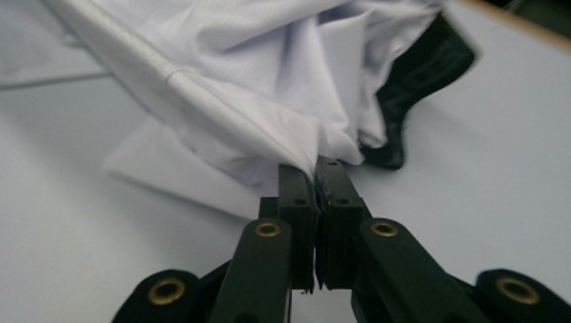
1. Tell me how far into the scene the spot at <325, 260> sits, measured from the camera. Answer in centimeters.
About 8.1 centimeters.
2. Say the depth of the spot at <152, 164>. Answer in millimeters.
The camera is 168 millimeters from the spot at <152, 164>.
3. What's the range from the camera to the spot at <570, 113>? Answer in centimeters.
It's 28.1 centimeters away.
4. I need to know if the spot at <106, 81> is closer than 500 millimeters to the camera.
yes
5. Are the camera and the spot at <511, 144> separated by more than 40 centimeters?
no
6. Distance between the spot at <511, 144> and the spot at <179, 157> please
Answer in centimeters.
Approximately 24.6 centimeters.
